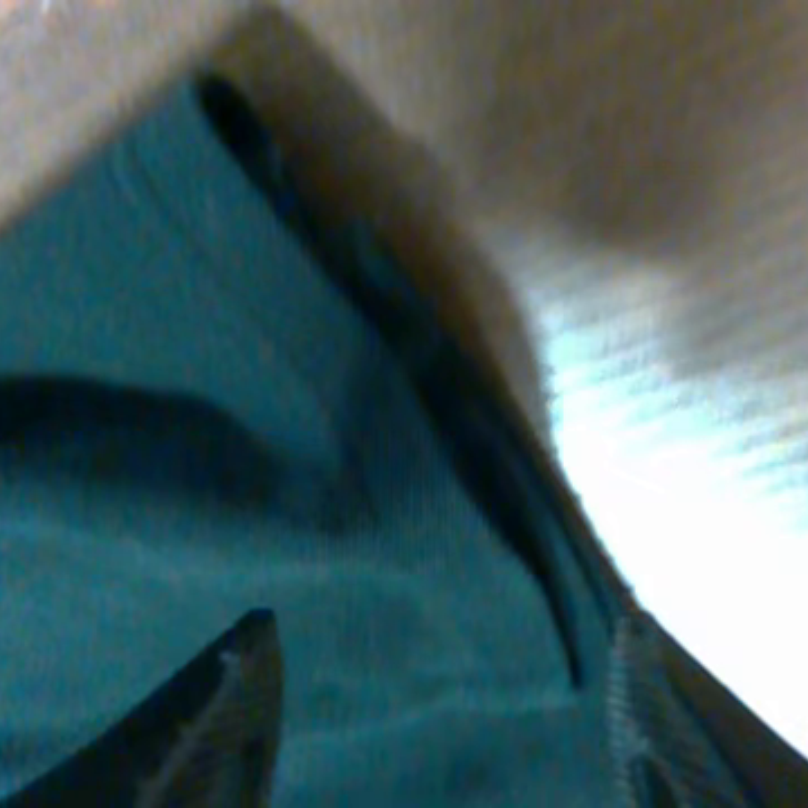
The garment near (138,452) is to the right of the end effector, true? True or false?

False

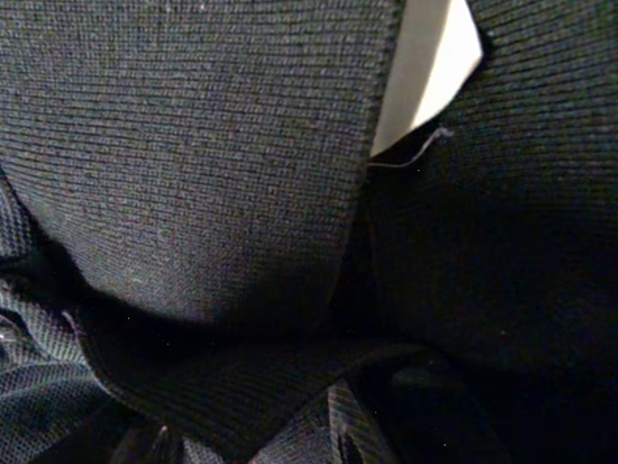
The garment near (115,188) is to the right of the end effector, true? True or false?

False

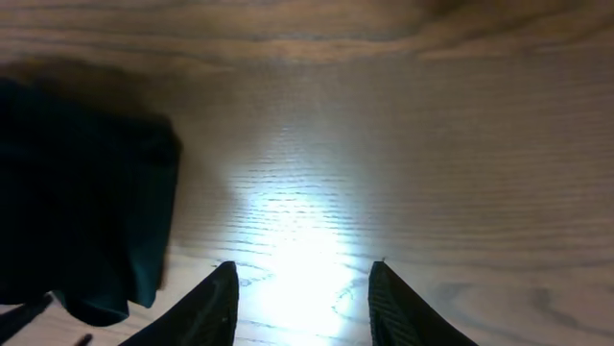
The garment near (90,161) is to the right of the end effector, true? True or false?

False

